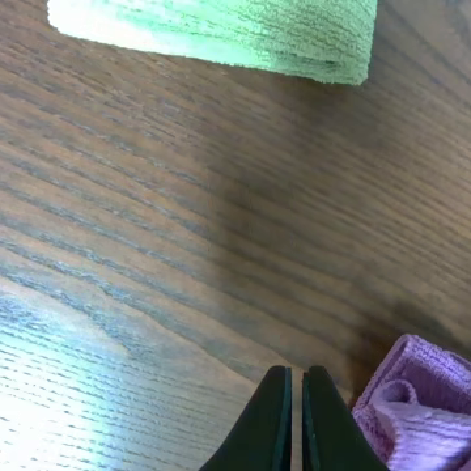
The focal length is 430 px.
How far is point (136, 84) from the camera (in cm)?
19.7
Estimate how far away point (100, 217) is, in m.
0.191
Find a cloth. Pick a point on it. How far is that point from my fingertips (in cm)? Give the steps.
Where the fingertips would meet: at (289, 386), depth ≈ 9.5 cm
Cloth: at (304, 38), depth ≈ 19.6 cm
Forward = object depth - fingertip depth = 19.6 - 9.5 = 10.1 cm
Right of the fingertips ≈ 0.6 cm
Down from the fingertips ≈ -12.5 cm
Distance = √(forward² + right² + down²) = √(10.1² + 0.6² + (-12.5)²) = 16.1 cm
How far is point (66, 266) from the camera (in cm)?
18.6
